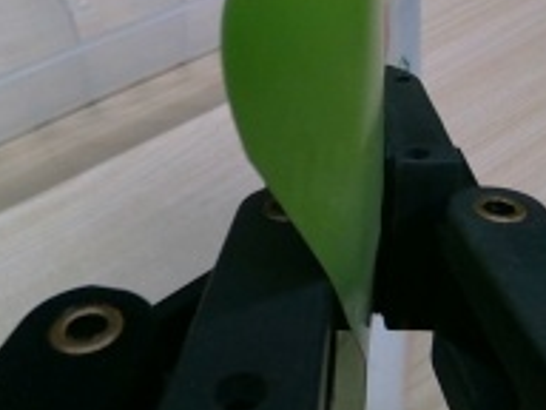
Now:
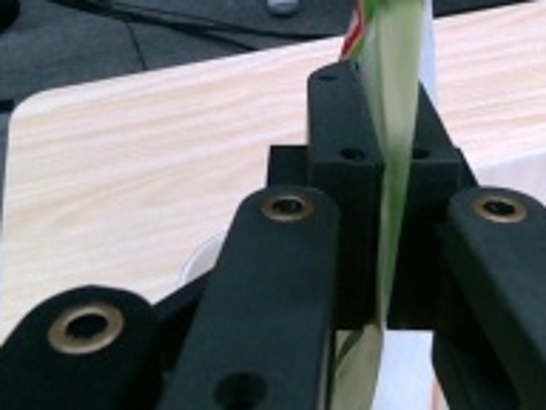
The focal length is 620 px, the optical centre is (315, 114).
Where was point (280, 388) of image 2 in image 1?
on the gripper
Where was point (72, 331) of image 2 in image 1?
on the gripper
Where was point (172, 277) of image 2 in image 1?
out of view
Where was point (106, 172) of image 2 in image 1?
out of view
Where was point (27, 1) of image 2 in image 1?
out of view
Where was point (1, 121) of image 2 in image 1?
out of view
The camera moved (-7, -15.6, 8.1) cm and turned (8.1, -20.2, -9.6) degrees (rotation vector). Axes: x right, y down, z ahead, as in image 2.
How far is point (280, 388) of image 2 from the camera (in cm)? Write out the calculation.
In image 1: it moves with the camera, so can't triangulate
Depth ≈ 5.0 cm
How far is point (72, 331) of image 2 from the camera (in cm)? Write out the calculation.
In image 1: it moves with the camera, so can't triangulate
Depth ≈ 6.1 cm
